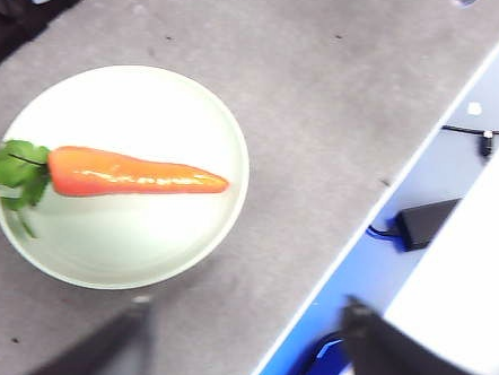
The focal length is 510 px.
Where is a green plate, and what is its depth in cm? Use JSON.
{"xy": [121, 232], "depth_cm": 41.3}
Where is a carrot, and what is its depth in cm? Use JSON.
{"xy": [137, 174], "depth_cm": 40.8}
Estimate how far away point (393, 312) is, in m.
0.39
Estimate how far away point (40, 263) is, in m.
0.39
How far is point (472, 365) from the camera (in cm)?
38.3
